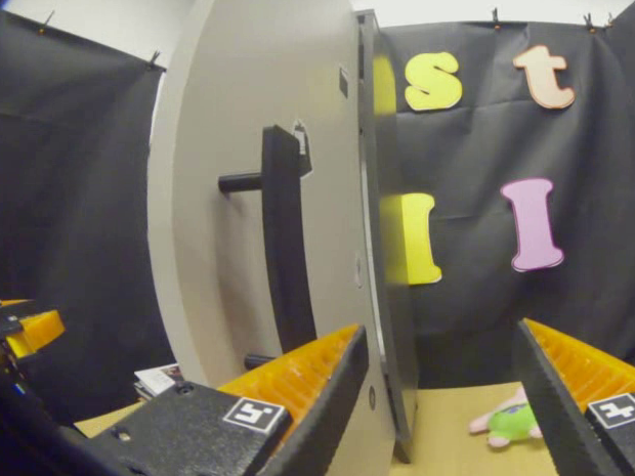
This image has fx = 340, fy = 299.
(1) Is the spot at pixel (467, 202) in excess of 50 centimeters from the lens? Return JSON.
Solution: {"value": true}
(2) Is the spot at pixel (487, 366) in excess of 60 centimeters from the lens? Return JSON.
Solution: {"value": true}
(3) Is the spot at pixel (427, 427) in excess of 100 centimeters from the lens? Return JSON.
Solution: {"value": false}
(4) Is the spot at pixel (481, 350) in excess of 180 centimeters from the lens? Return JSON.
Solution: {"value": false}
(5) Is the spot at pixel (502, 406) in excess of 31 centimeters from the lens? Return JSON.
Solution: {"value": true}
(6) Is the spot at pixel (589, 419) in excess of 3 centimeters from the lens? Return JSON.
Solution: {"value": true}
